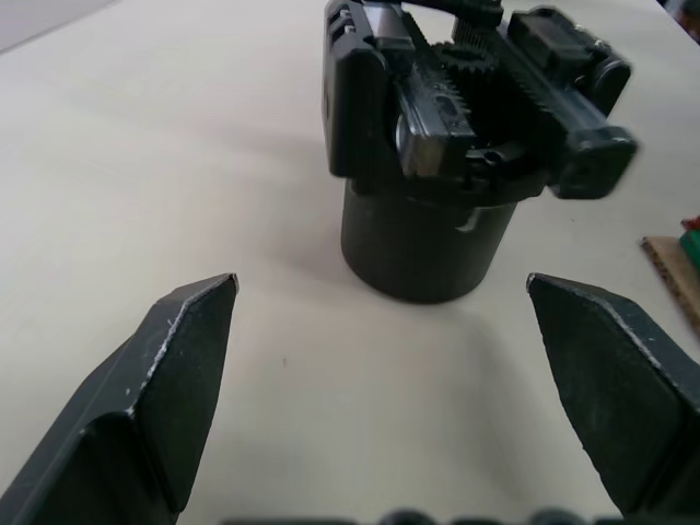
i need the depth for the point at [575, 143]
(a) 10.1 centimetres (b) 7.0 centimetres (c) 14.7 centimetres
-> (b)
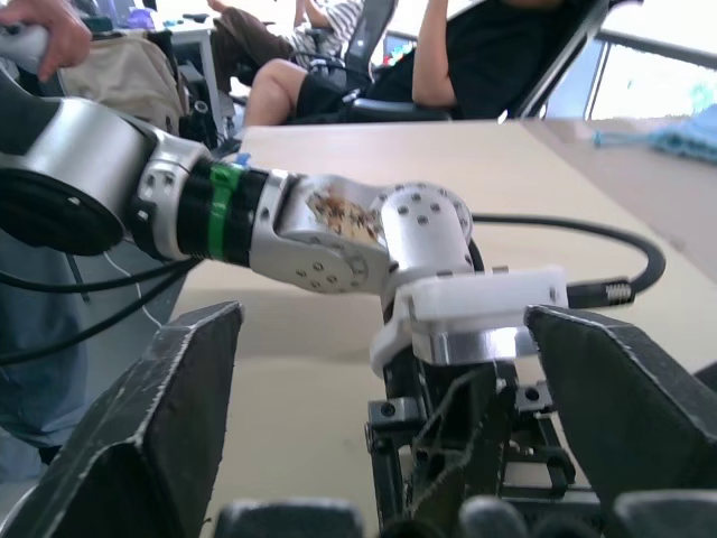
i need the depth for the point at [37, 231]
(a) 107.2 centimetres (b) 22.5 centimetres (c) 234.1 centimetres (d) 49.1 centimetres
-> (b)
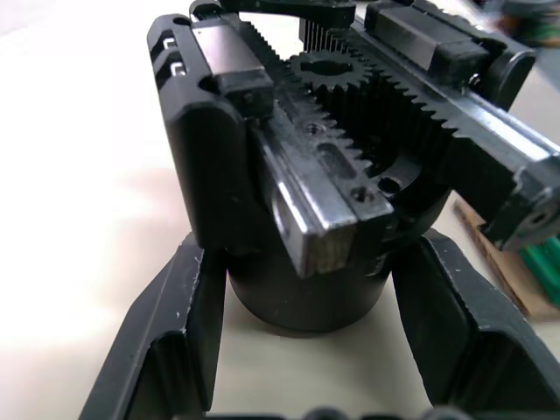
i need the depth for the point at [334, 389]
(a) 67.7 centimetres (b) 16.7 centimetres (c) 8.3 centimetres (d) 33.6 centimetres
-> (c)
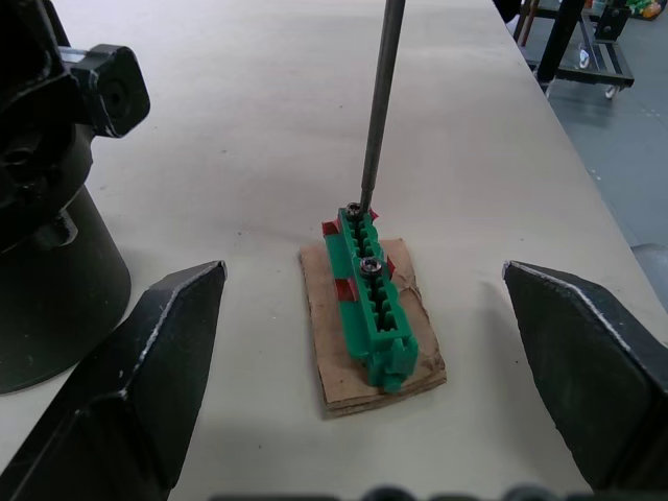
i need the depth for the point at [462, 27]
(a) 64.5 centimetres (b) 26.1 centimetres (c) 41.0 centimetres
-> (b)
